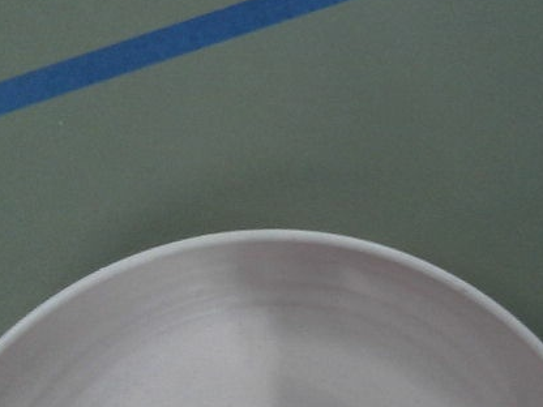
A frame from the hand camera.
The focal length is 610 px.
> Need the farther of the spot at pixel (414,325) and the spot at pixel (167,30) from the camera. Tell me briefly.
It would be the spot at pixel (167,30).
> Need the farther of the spot at pixel (137,279) and the spot at pixel (326,48) from the camera. Tell me briefly.
It would be the spot at pixel (326,48).
> What's the camera's distance to the spot at pixel (495,80)? Round it. Tell me briefly.
Looks like 19 cm.
> Give the depth of the spot at pixel (441,200) relative to the camera. Round it. Tell me briefly.
About 19 cm.
> I want to know how far the spot at pixel (415,202) is from the spot at pixel (414,325). Round it. Tell me briefly.
Looks like 4 cm.
> How far apart, point to point, are the spot at pixel (167,30) and the spot at pixel (137,279)? Round it. Tell me briefly.
The distance is about 8 cm.
> What is the true 3D distance from the spot at pixel (326,48) to the spot at pixel (495,80)? Round it. Tell me briefly.
They're about 5 cm apart.
> Estimate depth: the spot at pixel (415,202). Round it. Tell me briefly.
19 cm or so.
